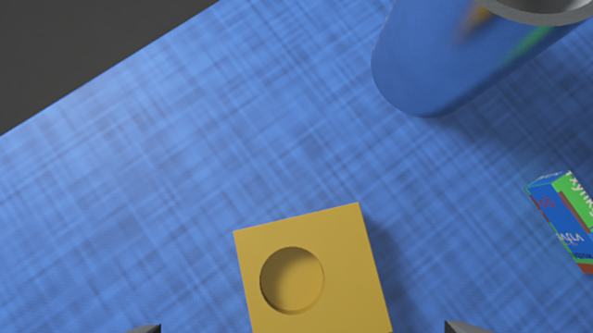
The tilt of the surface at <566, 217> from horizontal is 90°.
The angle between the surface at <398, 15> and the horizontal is 90°.
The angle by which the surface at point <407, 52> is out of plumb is 1°.
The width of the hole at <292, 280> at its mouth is 3.0 cm.
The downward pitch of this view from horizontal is 79°.
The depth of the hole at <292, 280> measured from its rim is 1.0 cm.
